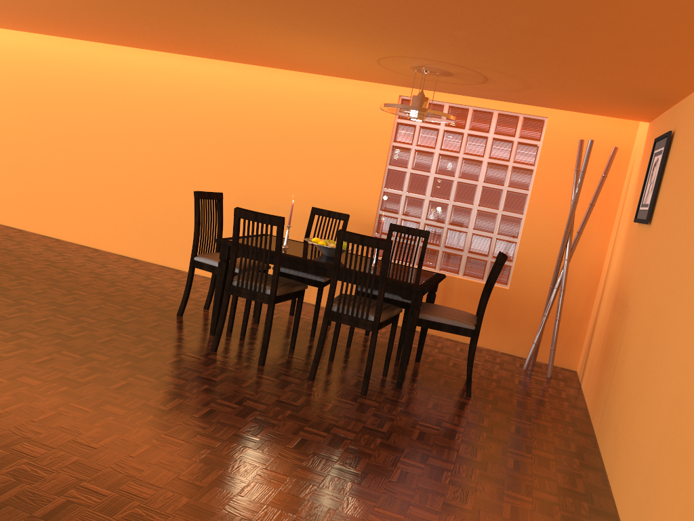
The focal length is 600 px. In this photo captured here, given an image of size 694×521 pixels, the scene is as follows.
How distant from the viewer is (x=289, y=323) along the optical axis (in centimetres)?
412

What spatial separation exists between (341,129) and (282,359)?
80.7 inches

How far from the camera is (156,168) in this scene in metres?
5.15

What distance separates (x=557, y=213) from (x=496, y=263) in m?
1.05

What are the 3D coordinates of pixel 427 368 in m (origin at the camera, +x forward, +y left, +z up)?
(3.71, -0.50, -0.66)

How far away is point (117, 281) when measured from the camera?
440cm

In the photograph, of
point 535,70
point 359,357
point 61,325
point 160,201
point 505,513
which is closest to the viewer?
point 505,513

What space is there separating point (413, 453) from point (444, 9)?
174 centimetres

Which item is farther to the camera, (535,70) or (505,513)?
(535,70)

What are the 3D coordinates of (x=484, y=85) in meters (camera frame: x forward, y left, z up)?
(3.47, -0.79, 1.01)

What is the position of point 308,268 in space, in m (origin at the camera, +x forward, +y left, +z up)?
(3.33, 0.21, -0.04)

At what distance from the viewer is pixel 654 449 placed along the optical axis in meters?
2.04

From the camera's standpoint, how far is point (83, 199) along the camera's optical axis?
5399mm

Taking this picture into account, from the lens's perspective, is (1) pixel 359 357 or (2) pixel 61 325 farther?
(1) pixel 359 357

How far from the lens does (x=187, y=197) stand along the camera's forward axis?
5093 mm

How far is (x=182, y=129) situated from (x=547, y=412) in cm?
360

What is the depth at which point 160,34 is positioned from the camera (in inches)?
150

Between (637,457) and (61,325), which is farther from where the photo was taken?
(61,325)

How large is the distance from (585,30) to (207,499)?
2.01 meters

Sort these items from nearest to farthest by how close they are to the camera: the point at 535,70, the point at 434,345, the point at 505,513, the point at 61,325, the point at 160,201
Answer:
the point at 505,513 < the point at 535,70 < the point at 61,325 < the point at 434,345 < the point at 160,201

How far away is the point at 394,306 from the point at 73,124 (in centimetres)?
369

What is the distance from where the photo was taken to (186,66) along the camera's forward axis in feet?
16.4

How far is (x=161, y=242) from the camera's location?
17.1ft
